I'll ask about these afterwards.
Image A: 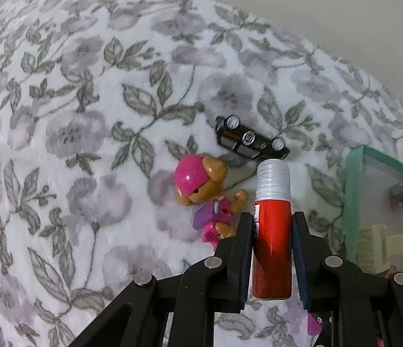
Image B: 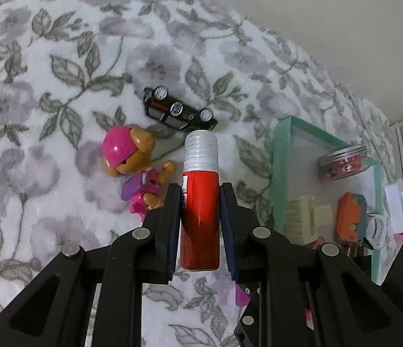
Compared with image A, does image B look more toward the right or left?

right

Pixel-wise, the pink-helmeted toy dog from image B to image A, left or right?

right

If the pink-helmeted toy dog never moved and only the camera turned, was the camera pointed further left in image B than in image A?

no

